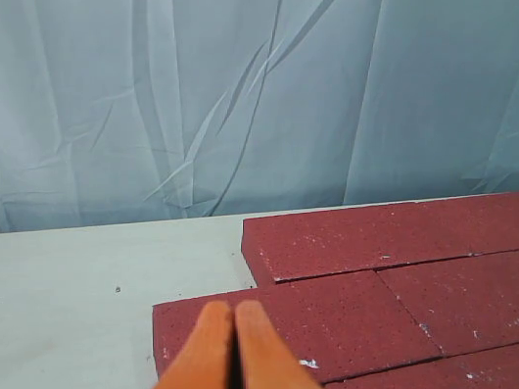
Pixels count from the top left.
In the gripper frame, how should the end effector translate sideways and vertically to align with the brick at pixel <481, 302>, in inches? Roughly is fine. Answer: right by 10 in and down by 7 in
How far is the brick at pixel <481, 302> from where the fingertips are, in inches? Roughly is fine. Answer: approx 17 in
